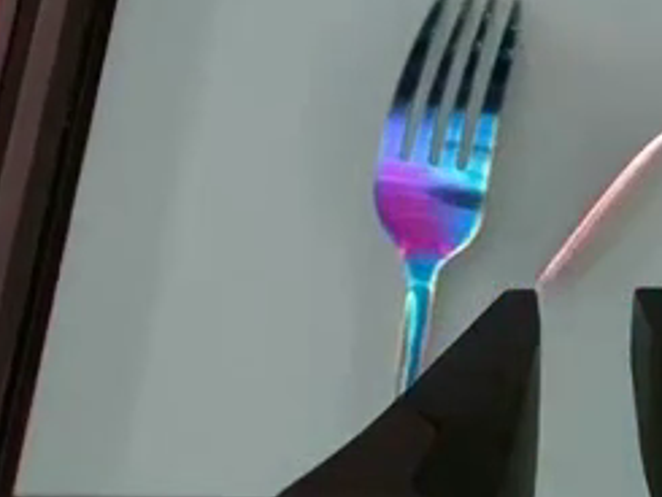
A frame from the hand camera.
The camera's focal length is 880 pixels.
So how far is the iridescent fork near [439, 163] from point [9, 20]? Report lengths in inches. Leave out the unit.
4.4

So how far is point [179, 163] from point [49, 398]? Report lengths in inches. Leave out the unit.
2.5

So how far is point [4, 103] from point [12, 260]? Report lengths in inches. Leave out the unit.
1.5

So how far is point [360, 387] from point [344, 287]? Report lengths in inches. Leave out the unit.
0.9

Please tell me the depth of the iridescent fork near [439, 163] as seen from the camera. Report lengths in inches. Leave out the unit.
7.2

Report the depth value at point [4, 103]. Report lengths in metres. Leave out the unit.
0.222

